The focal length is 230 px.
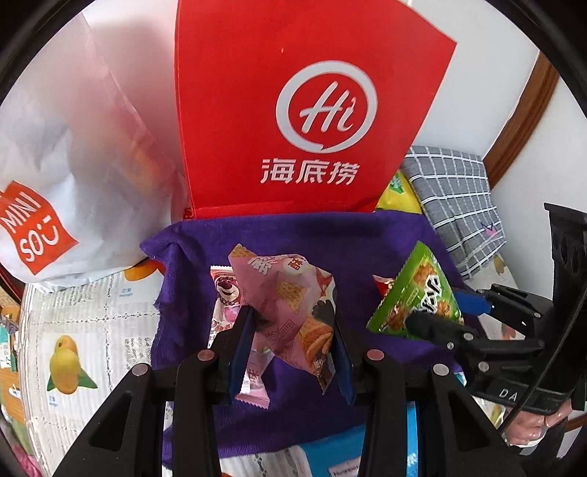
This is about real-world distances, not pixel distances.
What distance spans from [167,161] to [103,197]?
0.306 feet

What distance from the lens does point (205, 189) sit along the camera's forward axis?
186 mm

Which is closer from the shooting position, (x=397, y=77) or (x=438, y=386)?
(x=438, y=386)

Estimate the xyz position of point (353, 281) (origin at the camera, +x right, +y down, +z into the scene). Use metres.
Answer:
(0.071, 0.029, 0.240)

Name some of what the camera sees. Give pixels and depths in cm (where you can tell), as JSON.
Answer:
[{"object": "pink bear-print packet", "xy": [226, 294], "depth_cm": 18.3}, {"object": "red paper bag", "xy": [294, 121], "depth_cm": 15.0}, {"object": "purple cloth", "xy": [330, 239], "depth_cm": 26.0}, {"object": "white shopping bag", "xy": [66, 154]}, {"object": "pink snack bag", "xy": [290, 305], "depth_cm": 10.6}]

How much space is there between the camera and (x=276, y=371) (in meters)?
0.172

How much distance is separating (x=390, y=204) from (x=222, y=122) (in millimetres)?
241

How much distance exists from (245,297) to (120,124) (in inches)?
6.55

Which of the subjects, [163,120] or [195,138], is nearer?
[195,138]

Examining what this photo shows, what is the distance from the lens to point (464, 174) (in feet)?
1.120

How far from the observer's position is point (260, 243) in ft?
0.769

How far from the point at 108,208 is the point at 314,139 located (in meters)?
0.175

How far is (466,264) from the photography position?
0.257 meters

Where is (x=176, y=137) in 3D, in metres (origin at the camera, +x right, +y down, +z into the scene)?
(-0.132, -0.137, 0.214)

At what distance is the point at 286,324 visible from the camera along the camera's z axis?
0.106 metres

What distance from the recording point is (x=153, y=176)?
0.557 ft

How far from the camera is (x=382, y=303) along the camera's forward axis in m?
0.147

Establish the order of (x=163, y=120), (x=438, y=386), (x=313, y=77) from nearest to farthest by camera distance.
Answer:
(x=438, y=386), (x=313, y=77), (x=163, y=120)
